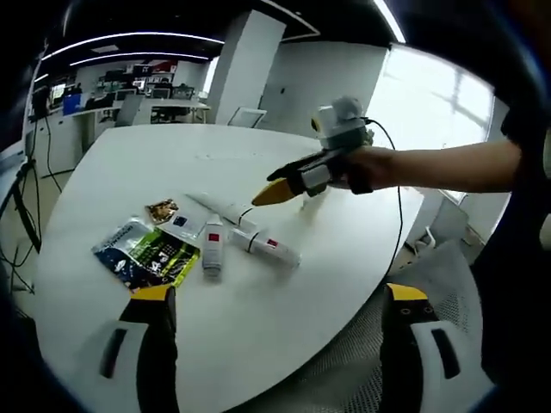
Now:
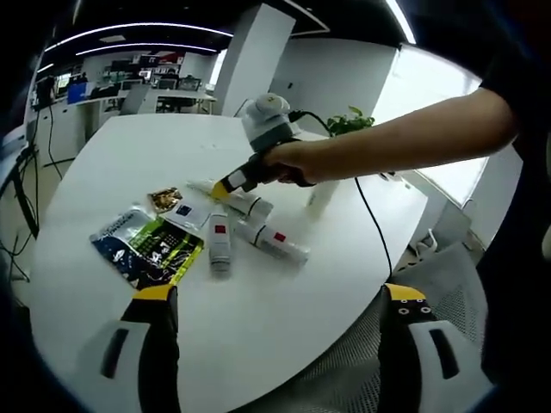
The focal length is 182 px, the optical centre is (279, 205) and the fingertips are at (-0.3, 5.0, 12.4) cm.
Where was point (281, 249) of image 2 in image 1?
[274, 254]
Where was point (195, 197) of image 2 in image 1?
[191, 208]
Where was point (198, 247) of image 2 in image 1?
[195, 255]
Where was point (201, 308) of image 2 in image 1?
[198, 311]
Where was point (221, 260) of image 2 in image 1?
[212, 265]
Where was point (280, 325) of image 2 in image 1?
[274, 326]
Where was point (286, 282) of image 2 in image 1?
[280, 286]
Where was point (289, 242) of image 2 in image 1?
[282, 248]
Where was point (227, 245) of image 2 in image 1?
[219, 252]
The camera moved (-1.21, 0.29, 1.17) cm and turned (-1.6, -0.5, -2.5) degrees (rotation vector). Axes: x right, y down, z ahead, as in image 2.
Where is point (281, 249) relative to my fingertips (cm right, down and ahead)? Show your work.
Match in image 1: (274, 254)
Lens distortion: small
With the camera's turn undone = (274, 254) rotated by (1.6, 0.5, 2.5) degrees = (274, 248)
Shift in x = 274 − 281 = -7 px, too small to triangulate
Depth ≈ 26.3 cm
Right of the camera = (x − centre x) × depth ÷ focal length = (281 − 279) × 26.3 ÷ 182 = 0.3 cm
Down from the camera = (y − centre y) × depth ÷ focal length = (249 − 205) × 26.3 ÷ 182 = 6.4 cm
Offset = (right, down, depth) − fingertips = (0.3, 6.4, 26.3) − (-0.3, 5.0, 12.4) = (0.6, 1.4, 13.9) cm
Between the fingers? no
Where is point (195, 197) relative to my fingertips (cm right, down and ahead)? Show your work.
Match in image 1: (191, 208)
Lens distortion: small
With the camera's turn undone = (191, 208) rotated by (1.6, 0.5, 2.5) degrees = (193, 199)
Shift in x = 193 − 195 = -2 px, too small to triangulate
Depth ≈ 32.3 cm
Right of the camera ≈ -16.3 cm
Down from the camera ≈ -1.6 cm
Offset = (right, down, depth) − fingertips = (-16.3, -1.6, 32.3) − (-0.3, 5.0, 12.4) = (-16.0, -6.6, 19.9) cm
Between the fingers? no
